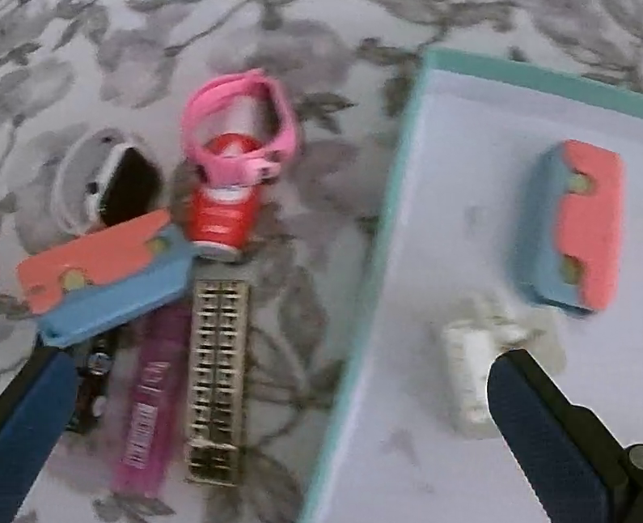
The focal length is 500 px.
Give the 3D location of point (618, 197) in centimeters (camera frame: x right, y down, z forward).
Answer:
(12.5, -2.3, 18.1)

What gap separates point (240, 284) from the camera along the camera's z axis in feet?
0.635

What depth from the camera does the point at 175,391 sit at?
189 millimetres

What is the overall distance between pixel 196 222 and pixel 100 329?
0.192 ft

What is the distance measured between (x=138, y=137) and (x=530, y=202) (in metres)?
0.190

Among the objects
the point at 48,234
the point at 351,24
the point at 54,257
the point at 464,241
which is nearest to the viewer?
the point at 54,257

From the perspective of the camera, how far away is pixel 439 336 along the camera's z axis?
19.3 centimetres

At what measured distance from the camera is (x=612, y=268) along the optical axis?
174 mm

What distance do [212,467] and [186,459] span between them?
0.034 ft

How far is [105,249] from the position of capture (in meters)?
0.185

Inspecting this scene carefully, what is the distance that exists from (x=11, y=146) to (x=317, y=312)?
0.660 ft

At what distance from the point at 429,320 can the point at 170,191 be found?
13.1cm

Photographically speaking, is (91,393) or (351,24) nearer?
(91,393)

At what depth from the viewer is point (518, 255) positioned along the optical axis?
0.641ft

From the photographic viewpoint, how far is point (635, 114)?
0.195 metres

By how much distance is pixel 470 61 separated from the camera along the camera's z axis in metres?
0.201

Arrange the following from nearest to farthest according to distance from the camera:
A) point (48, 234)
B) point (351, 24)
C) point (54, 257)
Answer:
point (54, 257)
point (48, 234)
point (351, 24)

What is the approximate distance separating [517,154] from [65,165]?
0.215 meters

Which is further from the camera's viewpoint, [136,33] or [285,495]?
[136,33]

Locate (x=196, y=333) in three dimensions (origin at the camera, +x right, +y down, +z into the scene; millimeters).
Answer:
(-48, 28, 189)

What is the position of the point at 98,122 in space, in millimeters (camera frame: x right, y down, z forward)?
(-120, -73, 242)

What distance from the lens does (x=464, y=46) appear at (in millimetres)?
234

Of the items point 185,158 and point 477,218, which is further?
point 185,158
